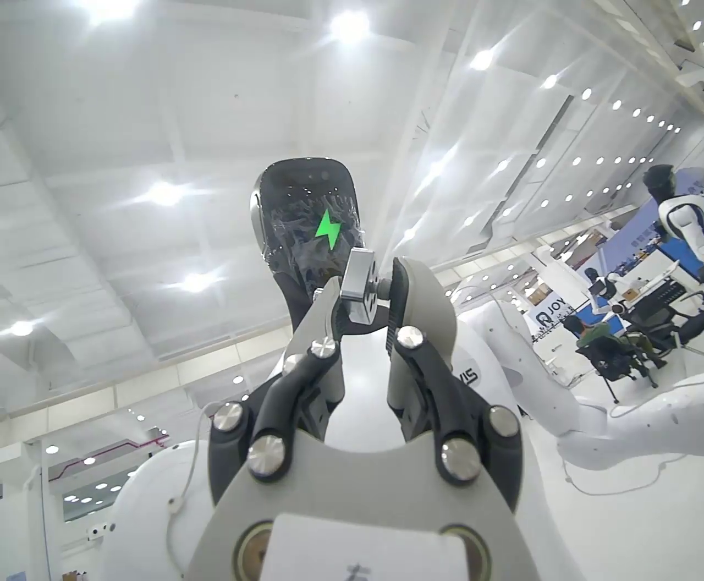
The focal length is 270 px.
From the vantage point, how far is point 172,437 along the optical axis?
4.378 meters

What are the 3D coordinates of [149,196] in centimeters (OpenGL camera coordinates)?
(-232.8, 86.0, -275.3)

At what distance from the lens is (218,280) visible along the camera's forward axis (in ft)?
12.437

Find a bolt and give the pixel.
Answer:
[384, 288]

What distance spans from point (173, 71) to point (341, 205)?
3.006 m

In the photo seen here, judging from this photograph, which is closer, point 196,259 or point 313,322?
point 313,322

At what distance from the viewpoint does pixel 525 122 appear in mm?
4015

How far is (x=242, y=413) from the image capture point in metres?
0.070

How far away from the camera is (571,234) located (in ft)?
20.245

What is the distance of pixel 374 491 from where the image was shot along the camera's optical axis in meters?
0.053

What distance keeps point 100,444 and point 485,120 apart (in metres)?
7.792

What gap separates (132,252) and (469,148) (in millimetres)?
4838

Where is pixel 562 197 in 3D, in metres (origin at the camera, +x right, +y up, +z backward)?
(4.499, 1.725, -5.837)

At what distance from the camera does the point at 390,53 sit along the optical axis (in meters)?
2.760

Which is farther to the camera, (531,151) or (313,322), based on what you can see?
(531,151)

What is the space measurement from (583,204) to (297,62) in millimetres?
7209

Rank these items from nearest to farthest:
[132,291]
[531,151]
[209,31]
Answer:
[209,31]
[132,291]
[531,151]

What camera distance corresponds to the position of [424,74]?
301.0cm
